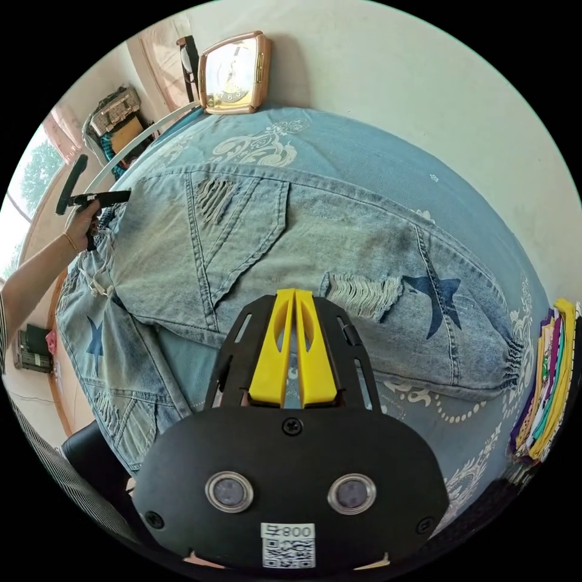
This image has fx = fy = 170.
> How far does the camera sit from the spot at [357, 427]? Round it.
The spot at [357, 427] sits about 4 cm away.
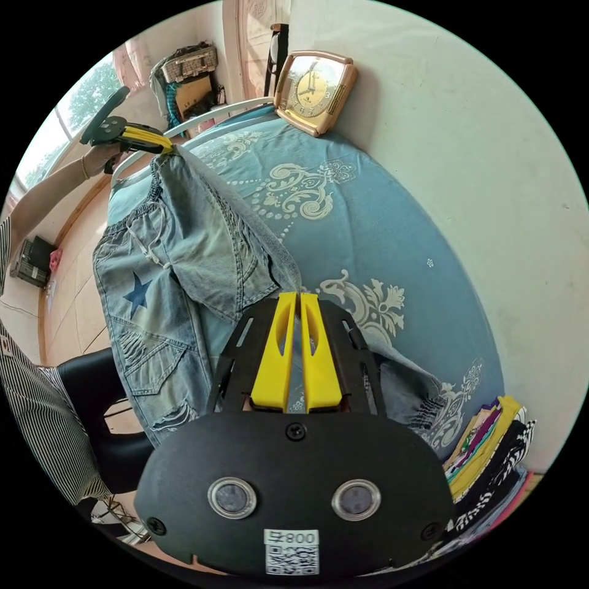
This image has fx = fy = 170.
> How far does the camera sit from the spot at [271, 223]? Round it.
The spot at [271, 223] sits about 40 cm away.
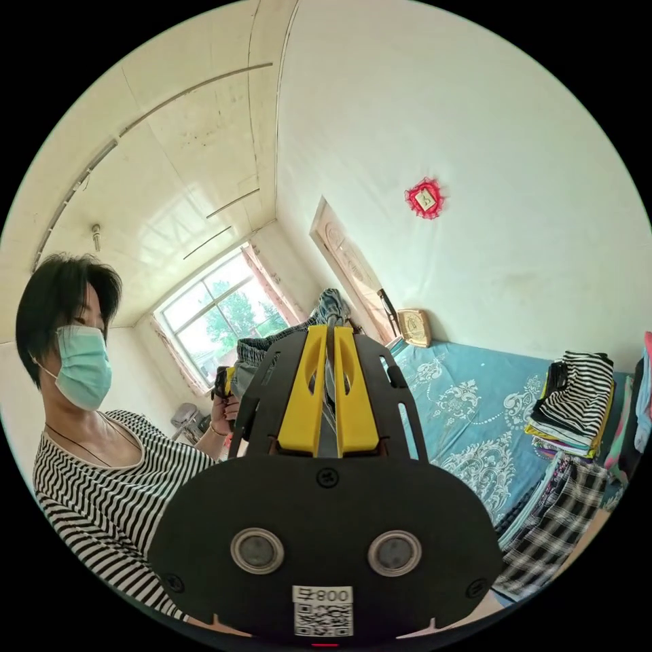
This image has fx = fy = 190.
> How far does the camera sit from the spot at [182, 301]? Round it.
The spot at [182, 301] sits about 355 cm away.
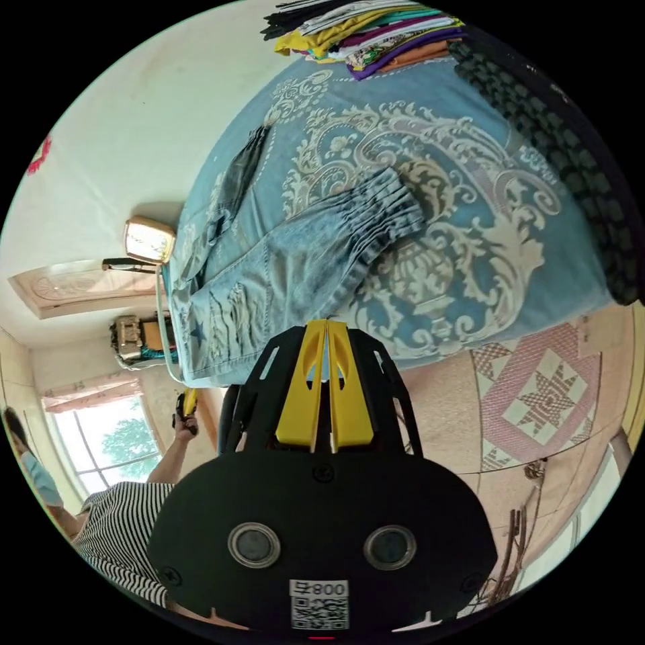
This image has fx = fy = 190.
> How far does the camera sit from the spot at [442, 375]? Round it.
The spot at [442, 375] sits about 67 cm away.
